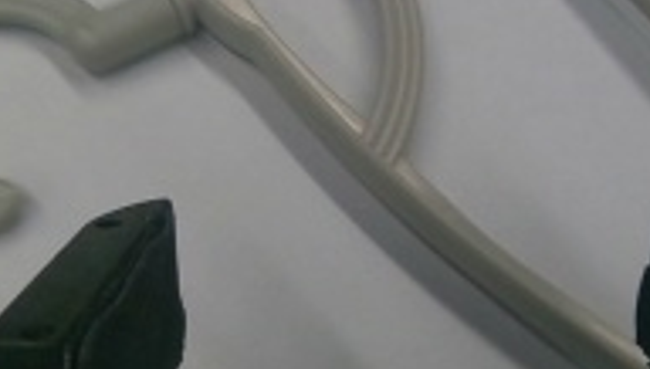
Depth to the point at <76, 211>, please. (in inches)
6.0 in.
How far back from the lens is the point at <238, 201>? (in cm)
15.7 cm.
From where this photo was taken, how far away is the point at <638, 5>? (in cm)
19.1 cm.
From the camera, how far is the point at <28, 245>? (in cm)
14.8 cm.
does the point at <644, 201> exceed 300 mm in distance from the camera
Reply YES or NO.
NO.
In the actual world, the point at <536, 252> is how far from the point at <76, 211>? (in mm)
97 mm.
